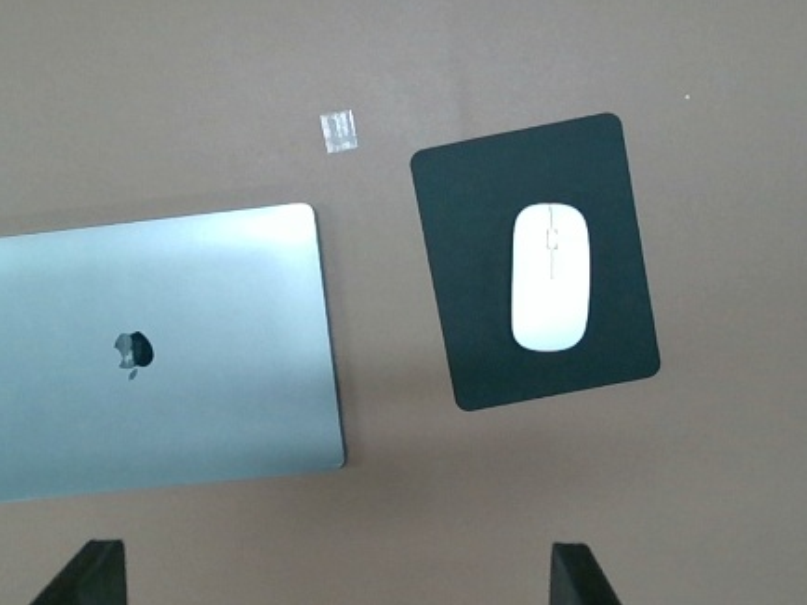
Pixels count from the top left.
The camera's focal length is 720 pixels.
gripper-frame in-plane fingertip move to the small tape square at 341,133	2 centimeters to the left, then 15 centimeters up
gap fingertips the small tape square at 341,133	43 centimeters
